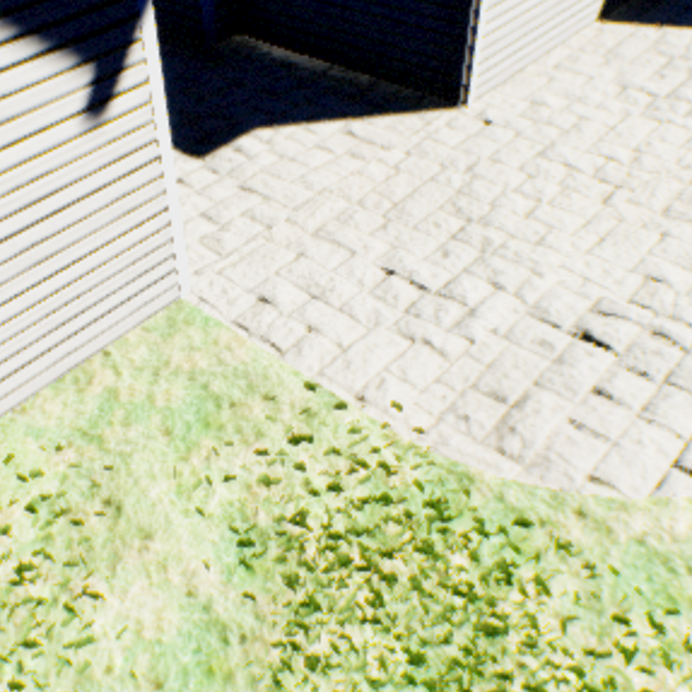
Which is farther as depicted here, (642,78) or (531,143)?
(642,78)

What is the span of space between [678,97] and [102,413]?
26.9 feet

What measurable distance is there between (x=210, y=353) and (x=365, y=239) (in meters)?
2.17

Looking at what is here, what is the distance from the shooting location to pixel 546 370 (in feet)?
21.8

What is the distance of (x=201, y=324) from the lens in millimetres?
6921

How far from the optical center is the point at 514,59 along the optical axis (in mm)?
10445

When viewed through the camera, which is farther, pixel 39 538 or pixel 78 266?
pixel 78 266

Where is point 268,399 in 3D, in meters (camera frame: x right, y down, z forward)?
(-0.66, 0.42, 6.31)

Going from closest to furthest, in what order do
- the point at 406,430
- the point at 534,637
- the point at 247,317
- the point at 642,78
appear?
the point at 534,637, the point at 406,430, the point at 247,317, the point at 642,78

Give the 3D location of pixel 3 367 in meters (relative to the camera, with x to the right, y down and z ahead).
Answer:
(-2.73, 0.17, 5.81)

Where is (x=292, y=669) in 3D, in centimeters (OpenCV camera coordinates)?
(-35, 190, 471)

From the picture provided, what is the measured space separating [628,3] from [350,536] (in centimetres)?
1067

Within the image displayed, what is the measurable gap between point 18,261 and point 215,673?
3160mm

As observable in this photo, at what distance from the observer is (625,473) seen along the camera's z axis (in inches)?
234

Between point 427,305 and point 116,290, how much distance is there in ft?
9.20

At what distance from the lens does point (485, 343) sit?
6.85m

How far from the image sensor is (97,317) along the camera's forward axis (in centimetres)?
639

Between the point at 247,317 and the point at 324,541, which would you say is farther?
the point at 247,317

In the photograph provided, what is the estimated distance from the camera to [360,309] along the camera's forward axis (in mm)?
7121

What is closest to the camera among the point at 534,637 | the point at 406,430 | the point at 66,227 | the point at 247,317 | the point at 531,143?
the point at 534,637

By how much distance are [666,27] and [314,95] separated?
546 centimetres

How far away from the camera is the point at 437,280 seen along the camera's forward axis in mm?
7452

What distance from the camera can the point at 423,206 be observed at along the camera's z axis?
835 centimetres
